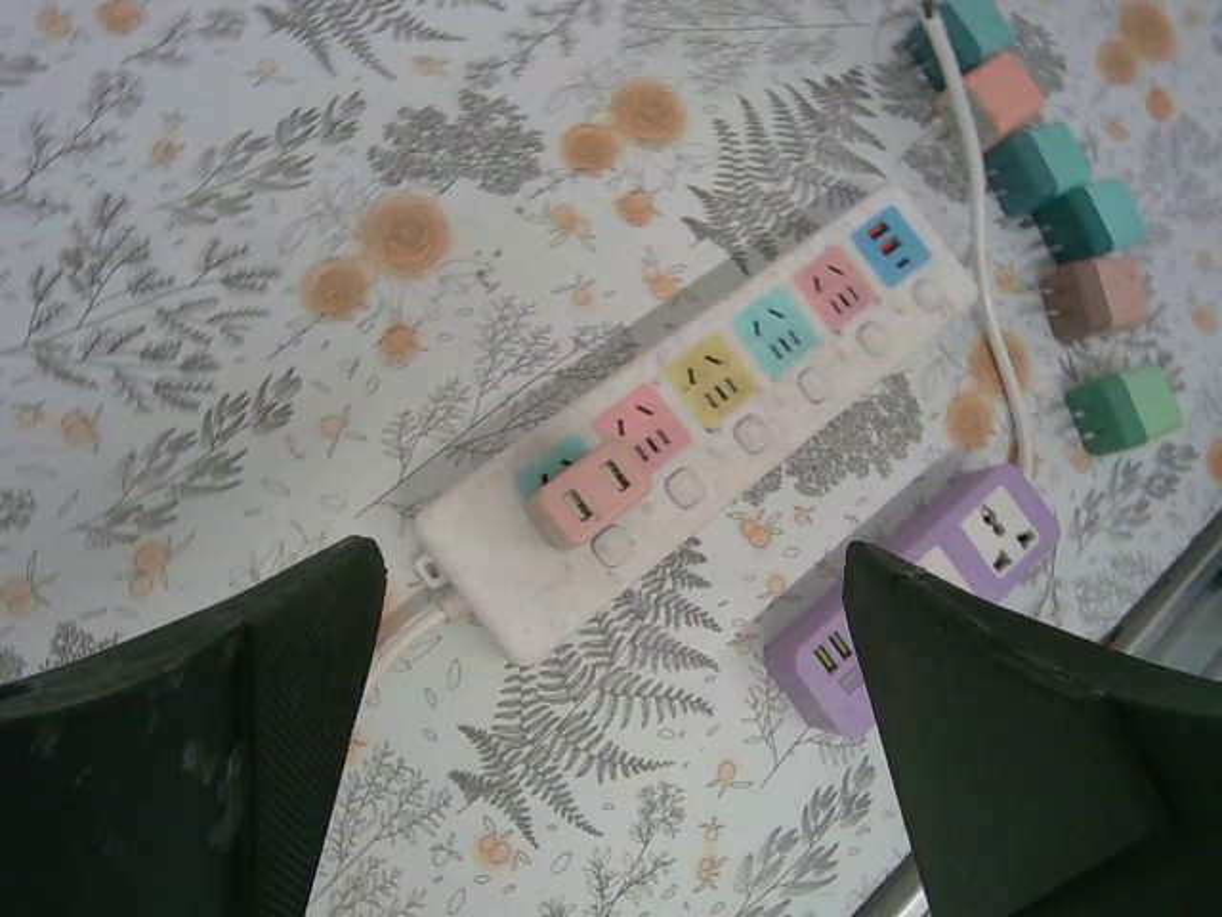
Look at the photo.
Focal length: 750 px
Question: Holding which one near the lens would let the robot see less of the scene, the teal outlet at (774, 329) or the white power strip?
Answer: the white power strip

Question: If the white power strip stays put and the teal plug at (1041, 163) is nudged so they separate, which way is the teal plug nudged, right or left, as the camera sees it?
Answer: right

Question: If y grows downward from the top of the photo, does the teal plug have a bigger y than the white power strip?
Answer: no

Question: A crop window is centered on the white power strip. To re-center it on the teal plug, which way should it slide, left or right?
Answer: right

Question: In the sentence 'the white power strip is ___ than the teal outlet', which word makes the sentence true, bigger or smaller?
Answer: bigger

